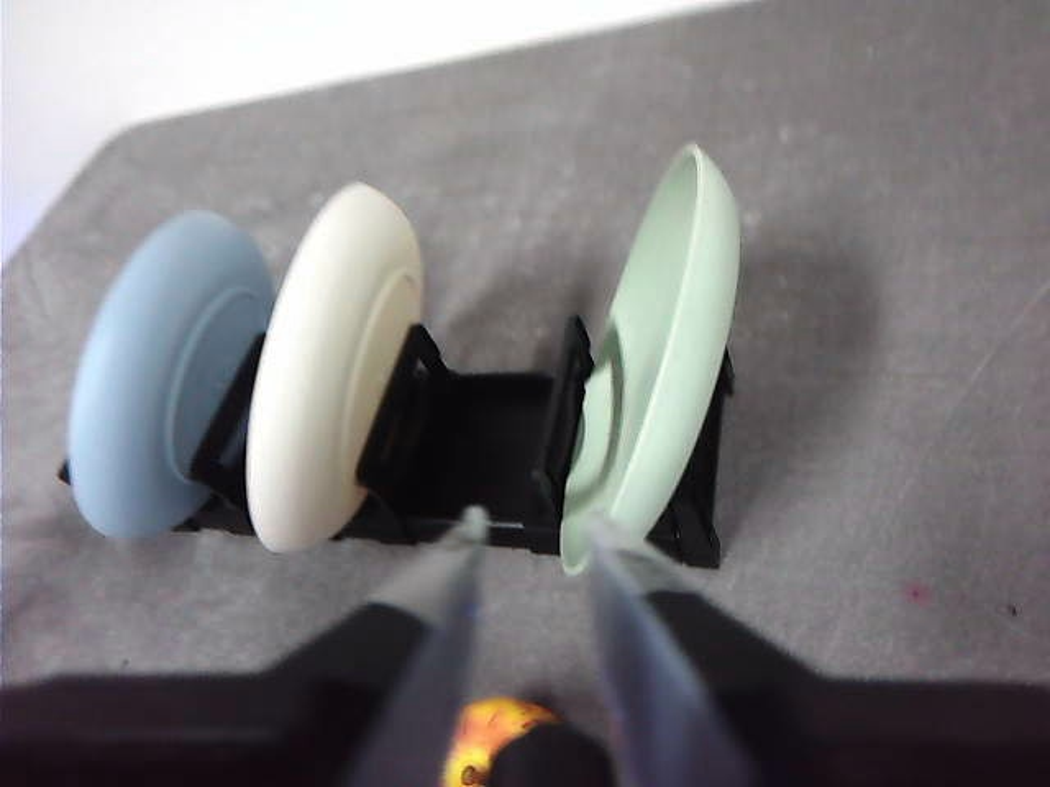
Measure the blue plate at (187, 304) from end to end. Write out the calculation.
True span ≈ 18.7 cm
Endpoints: (108, 535), (216, 215)
Span in pixels = √((216 − 108)² + (535 − 215)²) = 338 px
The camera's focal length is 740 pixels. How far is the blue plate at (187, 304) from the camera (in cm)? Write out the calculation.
Distance = focal length × true span / span in pixels = 740 × 18.7 / 338 = 40.9 cm
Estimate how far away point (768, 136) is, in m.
0.54
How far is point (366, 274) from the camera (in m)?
0.34
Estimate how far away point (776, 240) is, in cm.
48.3
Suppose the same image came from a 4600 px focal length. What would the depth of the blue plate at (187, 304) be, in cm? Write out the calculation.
Distance = focal length × true span / span in pixels = 4600 × 18.7 / 338 = 254.5 cm
